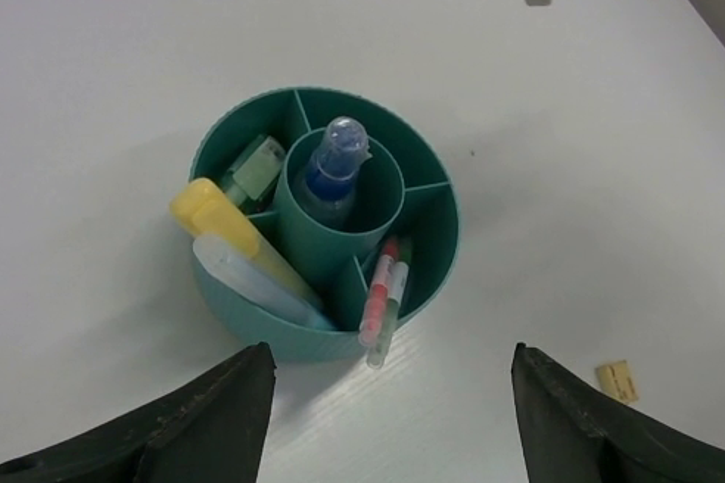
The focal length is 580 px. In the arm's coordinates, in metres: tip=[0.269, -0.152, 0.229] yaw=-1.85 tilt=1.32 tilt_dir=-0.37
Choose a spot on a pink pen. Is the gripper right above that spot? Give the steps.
Pink pen: at (382, 287)
Spot straight below the gripper: (279, 468)
Offset right in the picture ≈ 0.033 m
Offset up in the picture ≈ 0.078 m
Picture right, in the arm's axes = (cos(yaw), sin(yaw)) = (cos(-1.85), sin(-1.85)) = (-0.276, -0.961)
Picture up, in the arm's axes = (-sin(yaw), cos(yaw)) = (0.961, -0.276)
Move = offset right × picture right + offset up × picture up = 0.033 × (-0.276, -0.961) + 0.078 × (0.961, -0.276) = (0.066, -0.053) m
Target = tip + move = (0.269, -0.152) + (0.066, -0.053) = (0.335, -0.205) m
Distance to move = √(0.066² + (-0.053)²) = 0.085 m
Lined up (within 0.02 m)? 0.085 ≥ 0.02, so no
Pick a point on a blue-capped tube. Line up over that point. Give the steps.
Blue-capped tube: at (335, 170)
Spot straight below the gripper: (279, 468)
Offset right in the picture ≈ -0.002 m
Offset up in the picture ≈ 0.114 m
Picture right, in the arm's axes = (cos(yaw), sin(yaw)) = (cos(-1.85), sin(-1.85)) = (-0.276, -0.961)
Picture up, in the arm's axes = (-sin(yaw), cos(yaw)) = (0.961, -0.276)
Move = offset right × picture right + offset up × picture up = -0.002 × (-0.276, -0.961) + 0.114 × (0.961, -0.276) = (0.110, -0.030) m
Target = tip + move = (0.269, -0.152) + (0.110, -0.030) = (0.379, -0.182) m
Distance to move = √(0.110² + (-0.030)²) = 0.114 m
Already lined up (within 0.02 m)? 0.114 ≥ 0.02, so no
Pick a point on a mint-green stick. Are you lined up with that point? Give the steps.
Mint-green stick: at (254, 167)
Spot straight below the gripper: (279, 468)
Offset right in the picture ≈ -0.037 m
Offset up in the picture ≈ 0.158 m
Picture right, in the arm's axes = (cos(yaw), sin(yaw)) = (cos(-1.85), sin(-1.85)) = (-0.276, -0.961)
Picture up, in the arm's axes = (-sin(yaw), cos(yaw)) = (0.961, -0.276)
Move = offset right × picture right + offset up × picture up = -0.037 × (-0.276, -0.961) + 0.158 × (0.961, -0.276) = (0.162, -0.008) m
Target = tip + move = (0.269, -0.152) + (0.162, -0.008) = (0.431, -0.160) m
Distance to move = √(0.162² + (-0.008)²) = 0.162 m
Lined up (within 0.02 m)? 0.162 ≥ 0.02, so no
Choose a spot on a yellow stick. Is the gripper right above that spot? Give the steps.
Yellow stick: at (223, 221)
Spot straight below the gripper: (279, 468)
Offset right in the picture ≈ -0.048 m
Offset up in the picture ≈ 0.093 m
Picture right, in the arm's axes = (cos(yaw), sin(yaw)) = (cos(-1.85), sin(-1.85)) = (-0.276, -0.961)
Picture up, in the arm's axes = (-sin(yaw), cos(yaw)) = (0.961, -0.276)
Move = offset right × picture right + offset up × picture up = -0.048 × (-0.276, -0.961) + 0.093 × (0.961, -0.276) = (0.103, 0.020) m
Target = tip + move = (0.269, -0.152) + (0.103, 0.020) = (0.372, -0.132) m
Distance to move = √(0.103² + 0.020²) = 0.105 m
Lined up (within 0.02 m)? 0.105 ≥ 0.02, so no
